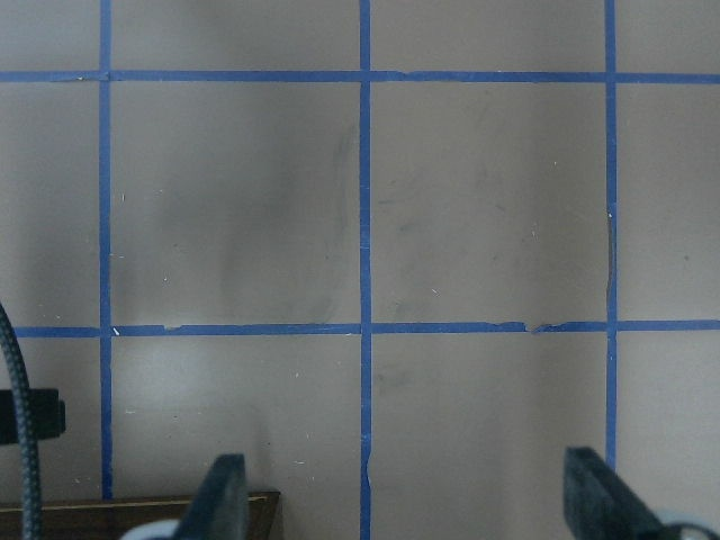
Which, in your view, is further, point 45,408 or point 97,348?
point 97,348

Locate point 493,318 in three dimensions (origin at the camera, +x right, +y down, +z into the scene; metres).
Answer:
(0.127, 0.045, 0.502)

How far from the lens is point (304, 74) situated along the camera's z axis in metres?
0.490

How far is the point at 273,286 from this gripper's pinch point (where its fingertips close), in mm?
350

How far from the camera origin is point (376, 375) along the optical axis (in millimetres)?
499

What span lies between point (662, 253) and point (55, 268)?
0.578 m

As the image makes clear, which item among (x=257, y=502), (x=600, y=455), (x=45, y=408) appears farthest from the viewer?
(x=600, y=455)

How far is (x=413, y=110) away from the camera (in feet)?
1.624

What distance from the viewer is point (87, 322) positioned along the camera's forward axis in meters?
0.488

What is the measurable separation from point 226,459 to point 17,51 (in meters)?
0.510

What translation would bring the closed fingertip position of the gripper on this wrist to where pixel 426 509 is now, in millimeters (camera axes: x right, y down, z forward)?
(51, 171, 343)

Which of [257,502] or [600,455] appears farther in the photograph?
[600,455]

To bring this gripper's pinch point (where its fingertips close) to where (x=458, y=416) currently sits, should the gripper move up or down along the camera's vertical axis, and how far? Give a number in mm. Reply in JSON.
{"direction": "down", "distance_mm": 82}

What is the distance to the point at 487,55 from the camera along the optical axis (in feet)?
1.628

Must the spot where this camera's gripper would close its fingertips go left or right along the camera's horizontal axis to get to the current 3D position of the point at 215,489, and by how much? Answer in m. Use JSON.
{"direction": "left", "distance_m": 0.047}

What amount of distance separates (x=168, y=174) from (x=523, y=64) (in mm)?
352

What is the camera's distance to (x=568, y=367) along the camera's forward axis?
19.89 inches

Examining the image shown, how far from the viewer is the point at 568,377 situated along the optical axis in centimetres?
50.5

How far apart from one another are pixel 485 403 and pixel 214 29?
43.6 centimetres

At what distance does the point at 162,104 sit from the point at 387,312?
0.287 metres

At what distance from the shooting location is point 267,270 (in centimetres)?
49.4

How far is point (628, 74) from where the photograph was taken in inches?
19.73

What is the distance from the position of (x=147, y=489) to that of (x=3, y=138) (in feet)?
1.164

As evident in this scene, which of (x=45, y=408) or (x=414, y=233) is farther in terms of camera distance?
(x=414, y=233)

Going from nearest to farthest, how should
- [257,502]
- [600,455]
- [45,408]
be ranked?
[45,408], [257,502], [600,455]

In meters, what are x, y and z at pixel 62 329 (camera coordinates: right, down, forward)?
(-0.280, 0.054, 0.488)

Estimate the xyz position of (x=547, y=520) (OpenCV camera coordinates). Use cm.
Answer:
(18.1, 24.2, 50.8)
